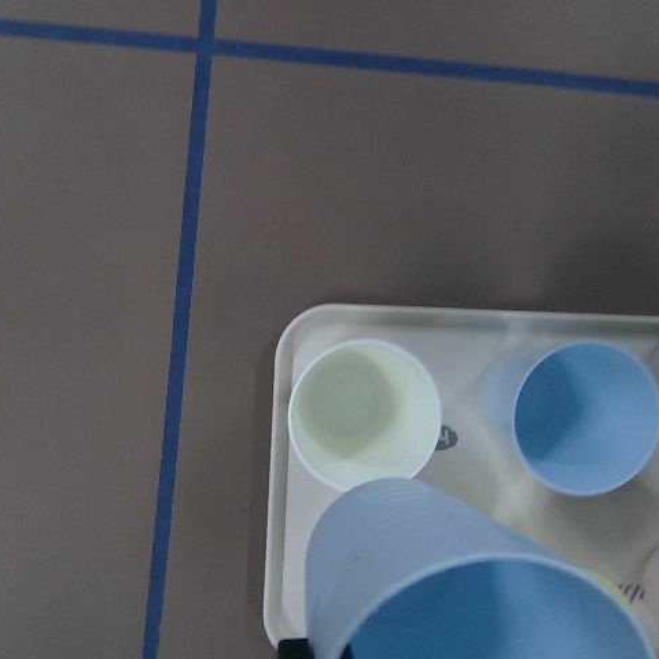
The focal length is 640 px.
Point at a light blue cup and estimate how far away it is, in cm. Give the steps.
Pixel: (578, 408)
Opposite edges: (559, 347), (590, 495)
Size in the image = √((590 − 559)² + (495 − 347)²) = 151 px
True size ≈ 8.7 cm
Depth = focal length × true size / size in the image = 640 × 8.7 / 151 = 36.9 cm
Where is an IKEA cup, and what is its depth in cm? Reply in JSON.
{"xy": [365, 401], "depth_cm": 40.0}
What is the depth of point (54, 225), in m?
0.400
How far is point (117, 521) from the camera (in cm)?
40.1
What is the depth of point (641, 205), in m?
0.405
